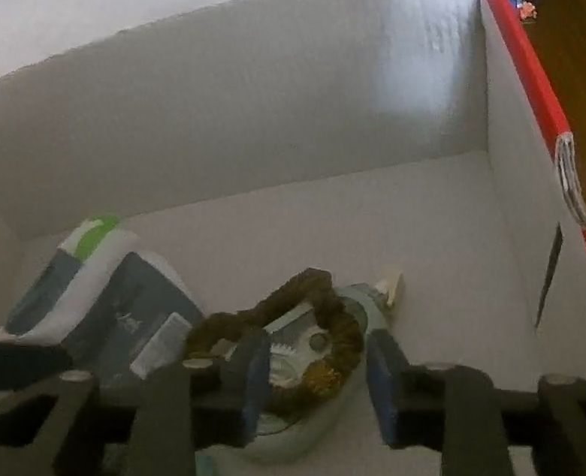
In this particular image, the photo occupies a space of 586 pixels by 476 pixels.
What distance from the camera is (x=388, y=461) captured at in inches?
7.77

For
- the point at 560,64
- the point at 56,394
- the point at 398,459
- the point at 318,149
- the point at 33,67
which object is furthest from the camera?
the point at 560,64

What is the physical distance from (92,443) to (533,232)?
0.529ft

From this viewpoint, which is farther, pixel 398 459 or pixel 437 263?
pixel 437 263

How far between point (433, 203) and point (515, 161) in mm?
65

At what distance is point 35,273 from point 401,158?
0.696 ft

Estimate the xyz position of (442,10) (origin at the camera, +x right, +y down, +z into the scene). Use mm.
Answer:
(58, -89, 200)

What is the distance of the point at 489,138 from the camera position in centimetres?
24.9

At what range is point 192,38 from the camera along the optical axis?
215 mm

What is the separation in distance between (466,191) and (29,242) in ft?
0.819

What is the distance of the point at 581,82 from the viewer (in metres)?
1.244

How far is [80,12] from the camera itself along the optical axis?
1.559 ft

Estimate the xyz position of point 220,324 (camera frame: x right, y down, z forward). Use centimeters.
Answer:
(-3.0, 3.6, 23.1)

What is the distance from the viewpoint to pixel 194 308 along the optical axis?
24.5 centimetres

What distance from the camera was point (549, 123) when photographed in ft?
0.449

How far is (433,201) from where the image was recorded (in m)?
0.256

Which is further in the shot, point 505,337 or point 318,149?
point 318,149

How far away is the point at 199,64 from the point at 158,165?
2.59 inches

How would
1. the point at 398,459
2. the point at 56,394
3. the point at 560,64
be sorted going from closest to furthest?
the point at 56,394, the point at 398,459, the point at 560,64

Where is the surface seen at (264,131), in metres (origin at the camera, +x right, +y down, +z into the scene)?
(-0.013, -0.049, 0.256)

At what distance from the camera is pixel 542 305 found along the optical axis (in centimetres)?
19.0

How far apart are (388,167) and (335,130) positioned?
0.036m
